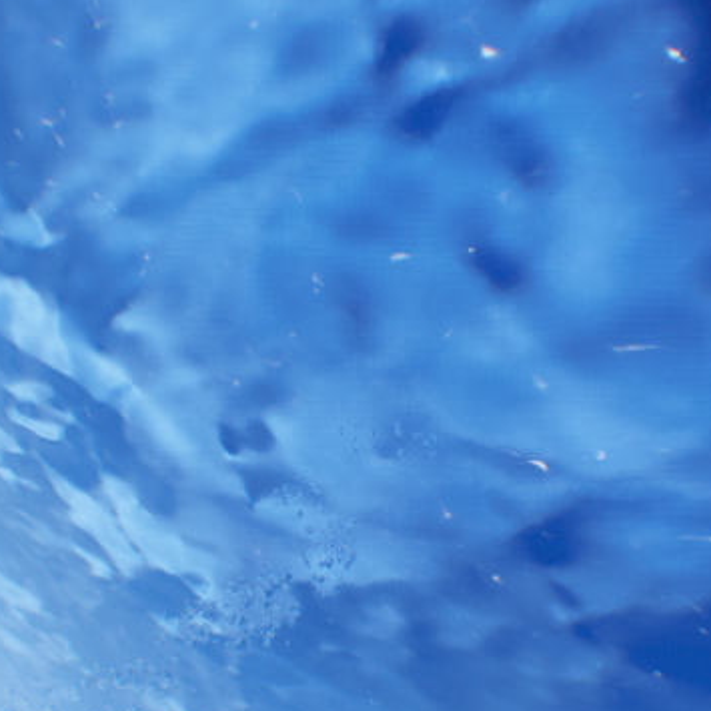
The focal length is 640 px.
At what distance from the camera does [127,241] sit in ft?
35.2

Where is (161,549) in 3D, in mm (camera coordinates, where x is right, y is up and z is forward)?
(-4364, -4396, 13842)

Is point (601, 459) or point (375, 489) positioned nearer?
point (601, 459)

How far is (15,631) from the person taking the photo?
21982 mm

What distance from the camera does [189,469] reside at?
1210 centimetres

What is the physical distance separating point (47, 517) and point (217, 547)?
6.73m

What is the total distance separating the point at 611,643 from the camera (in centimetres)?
808

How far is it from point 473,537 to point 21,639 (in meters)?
20.7

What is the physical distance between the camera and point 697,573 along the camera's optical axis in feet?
23.4

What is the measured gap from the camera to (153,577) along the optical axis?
47.7 ft

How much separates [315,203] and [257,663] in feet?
33.3

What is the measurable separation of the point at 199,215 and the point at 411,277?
3491 millimetres

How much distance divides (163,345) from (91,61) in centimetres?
415

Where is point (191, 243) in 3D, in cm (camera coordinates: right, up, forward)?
(-244, 157, 994)

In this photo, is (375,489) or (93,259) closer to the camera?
(375,489)

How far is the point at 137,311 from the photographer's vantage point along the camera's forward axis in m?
11.2

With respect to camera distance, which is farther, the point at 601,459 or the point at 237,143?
the point at 237,143

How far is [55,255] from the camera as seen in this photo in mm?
11979

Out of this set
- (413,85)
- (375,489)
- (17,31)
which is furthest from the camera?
(17,31)

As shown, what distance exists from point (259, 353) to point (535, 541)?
4898 millimetres

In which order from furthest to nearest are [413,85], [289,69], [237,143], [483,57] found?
[237,143] > [289,69] > [413,85] > [483,57]

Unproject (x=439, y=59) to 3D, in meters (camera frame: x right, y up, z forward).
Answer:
(0.84, 2.89, 7.05)

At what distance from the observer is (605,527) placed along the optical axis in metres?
7.61
